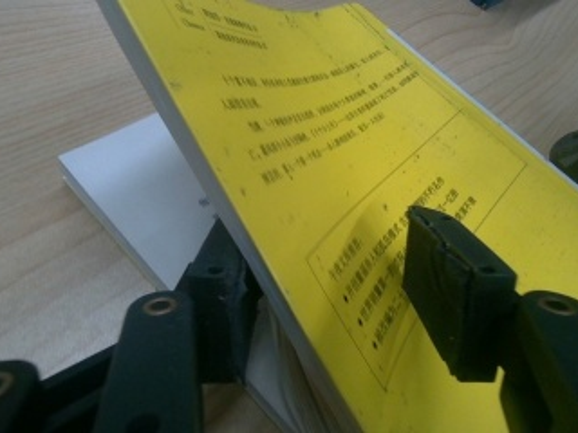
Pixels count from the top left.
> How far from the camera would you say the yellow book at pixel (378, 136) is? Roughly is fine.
14 cm
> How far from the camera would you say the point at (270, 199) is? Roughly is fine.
9 cm
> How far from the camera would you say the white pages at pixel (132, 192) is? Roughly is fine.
13 cm
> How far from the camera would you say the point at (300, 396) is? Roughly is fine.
11 cm
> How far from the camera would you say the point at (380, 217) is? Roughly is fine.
11 cm
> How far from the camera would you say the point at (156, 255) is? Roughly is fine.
12 cm
